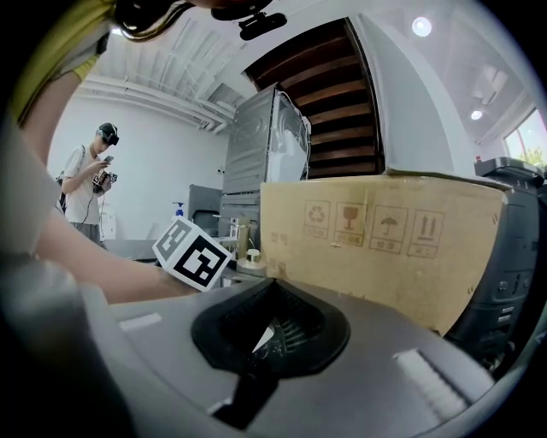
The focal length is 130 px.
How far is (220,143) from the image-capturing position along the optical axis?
220.2cm

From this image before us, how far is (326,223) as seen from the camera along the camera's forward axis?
0.723ft

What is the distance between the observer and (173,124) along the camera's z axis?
148.7 centimetres

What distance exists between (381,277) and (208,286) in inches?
10.16

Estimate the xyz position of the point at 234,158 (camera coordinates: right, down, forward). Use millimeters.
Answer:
(-309, -425, 892)

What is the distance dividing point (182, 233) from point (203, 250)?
0.04 m

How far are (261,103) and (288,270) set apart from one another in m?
1.03

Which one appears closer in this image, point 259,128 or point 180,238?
point 180,238

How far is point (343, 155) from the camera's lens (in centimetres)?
153.3

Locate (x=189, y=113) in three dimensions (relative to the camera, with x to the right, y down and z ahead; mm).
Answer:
(-1307, -1545, 1422)

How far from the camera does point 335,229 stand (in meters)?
0.21

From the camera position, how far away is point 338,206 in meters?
0.20

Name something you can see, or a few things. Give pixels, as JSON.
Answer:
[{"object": "person", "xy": [86, 192]}]

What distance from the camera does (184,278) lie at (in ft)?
0.41

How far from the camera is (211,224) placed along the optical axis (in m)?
2.08

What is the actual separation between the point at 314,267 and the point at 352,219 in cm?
12.1

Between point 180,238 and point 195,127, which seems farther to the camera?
point 195,127

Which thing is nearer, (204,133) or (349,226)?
(349,226)
